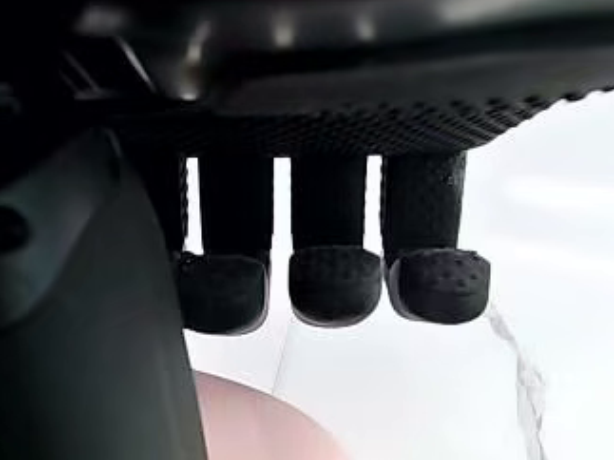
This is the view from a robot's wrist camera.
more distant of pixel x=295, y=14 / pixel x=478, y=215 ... pixel x=478, y=215
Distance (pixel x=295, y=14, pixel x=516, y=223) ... 38 centimetres
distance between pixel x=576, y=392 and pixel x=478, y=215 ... 13 centimetres
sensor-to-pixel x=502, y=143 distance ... 42 centimetres
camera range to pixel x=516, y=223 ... 40 centimetres
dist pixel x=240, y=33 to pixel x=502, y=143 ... 40 centimetres
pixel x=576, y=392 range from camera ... 36 centimetres
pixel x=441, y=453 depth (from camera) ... 36 centimetres
